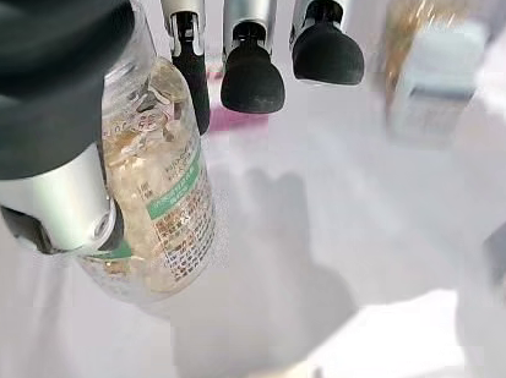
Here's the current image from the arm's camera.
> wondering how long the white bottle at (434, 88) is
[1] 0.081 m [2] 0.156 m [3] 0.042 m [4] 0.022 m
1
